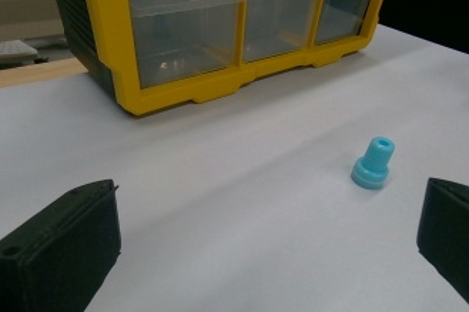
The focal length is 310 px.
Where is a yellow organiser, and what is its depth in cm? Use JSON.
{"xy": [171, 53], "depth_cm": 28.4}
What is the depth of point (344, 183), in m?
0.250
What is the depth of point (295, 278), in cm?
18.3
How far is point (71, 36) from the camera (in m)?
0.318
